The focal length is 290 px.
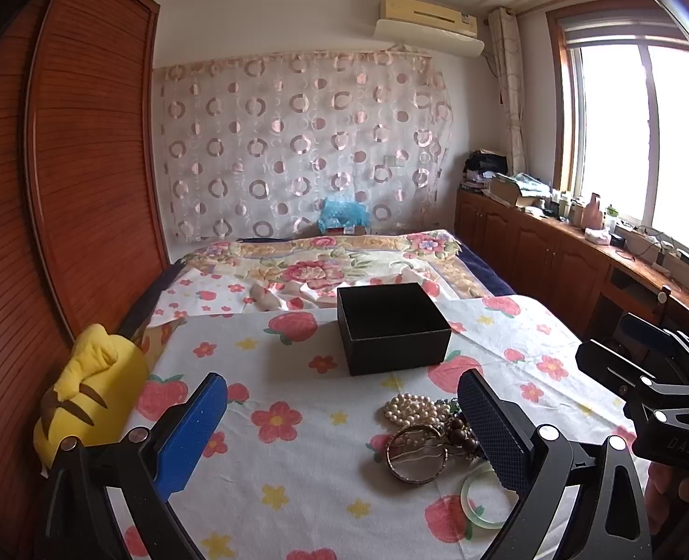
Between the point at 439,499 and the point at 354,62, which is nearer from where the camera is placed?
the point at 439,499

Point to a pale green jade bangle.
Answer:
[485, 498]

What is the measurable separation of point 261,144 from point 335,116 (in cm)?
57.6

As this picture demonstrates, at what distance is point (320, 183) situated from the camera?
2.098 meters

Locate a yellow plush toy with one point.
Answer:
[88, 391]

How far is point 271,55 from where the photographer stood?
5.161 feet

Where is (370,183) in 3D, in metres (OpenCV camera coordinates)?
(0.199, -0.758, 2.141)

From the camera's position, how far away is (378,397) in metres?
0.307

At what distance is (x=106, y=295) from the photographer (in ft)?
2.386

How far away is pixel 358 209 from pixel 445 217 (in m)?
0.776

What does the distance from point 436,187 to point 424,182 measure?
0.124 meters

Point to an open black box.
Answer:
(392, 328)

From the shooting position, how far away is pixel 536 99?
4.850 feet

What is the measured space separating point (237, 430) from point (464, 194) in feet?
7.707

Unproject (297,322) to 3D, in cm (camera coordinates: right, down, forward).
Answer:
(-7.4, 6.6, 44.1)

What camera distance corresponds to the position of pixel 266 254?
4.608 feet

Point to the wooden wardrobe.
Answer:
[64,186]

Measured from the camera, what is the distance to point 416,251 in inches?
57.34

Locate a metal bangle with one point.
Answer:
[416, 454]

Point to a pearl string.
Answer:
[416, 408]

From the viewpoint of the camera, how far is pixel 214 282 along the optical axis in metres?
1.078

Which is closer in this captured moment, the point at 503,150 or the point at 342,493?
the point at 342,493

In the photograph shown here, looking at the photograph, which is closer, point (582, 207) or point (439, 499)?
point (439, 499)
